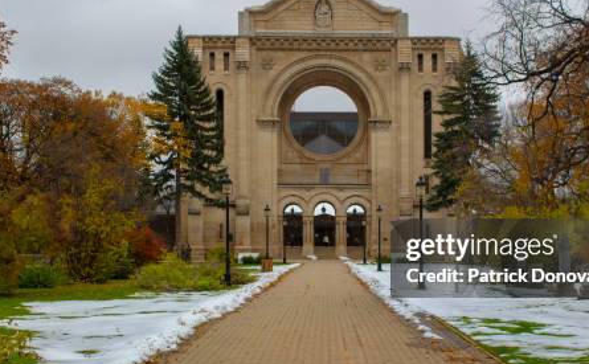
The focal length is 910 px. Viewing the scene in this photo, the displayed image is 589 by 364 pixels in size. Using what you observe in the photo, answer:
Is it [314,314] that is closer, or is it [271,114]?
[314,314]

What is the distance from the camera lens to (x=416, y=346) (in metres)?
15.3

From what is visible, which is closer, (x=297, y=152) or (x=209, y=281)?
(x=209, y=281)

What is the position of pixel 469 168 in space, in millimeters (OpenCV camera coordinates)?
(8683, -658, 45228)

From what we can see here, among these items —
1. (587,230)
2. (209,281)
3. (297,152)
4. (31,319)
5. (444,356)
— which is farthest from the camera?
(297,152)

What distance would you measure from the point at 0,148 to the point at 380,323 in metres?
45.0

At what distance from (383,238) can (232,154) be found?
13.7 meters

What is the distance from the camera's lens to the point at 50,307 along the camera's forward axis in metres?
24.3

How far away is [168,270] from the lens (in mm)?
33309

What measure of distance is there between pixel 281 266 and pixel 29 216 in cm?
2872

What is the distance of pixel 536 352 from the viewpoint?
46.5 ft

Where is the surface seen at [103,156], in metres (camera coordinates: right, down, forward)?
(-13.02, -1.72, 62.84)

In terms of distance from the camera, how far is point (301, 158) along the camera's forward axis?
76435 millimetres

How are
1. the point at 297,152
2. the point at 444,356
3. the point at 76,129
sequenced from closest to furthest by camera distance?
1. the point at 444,356
2. the point at 76,129
3. the point at 297,152

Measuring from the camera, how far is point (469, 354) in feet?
46.8

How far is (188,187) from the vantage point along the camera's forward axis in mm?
66847

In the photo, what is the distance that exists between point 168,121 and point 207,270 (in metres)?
32.2

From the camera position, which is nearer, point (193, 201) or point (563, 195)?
point (563, 195)

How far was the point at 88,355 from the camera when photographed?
14122 millimetres

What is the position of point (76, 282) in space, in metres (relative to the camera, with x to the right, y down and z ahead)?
(-8.68, 4.00, 36.61)

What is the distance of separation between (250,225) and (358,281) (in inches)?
1325

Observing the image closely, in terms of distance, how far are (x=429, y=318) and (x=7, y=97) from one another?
49.8 meters

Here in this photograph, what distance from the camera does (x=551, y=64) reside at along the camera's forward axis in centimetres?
1690
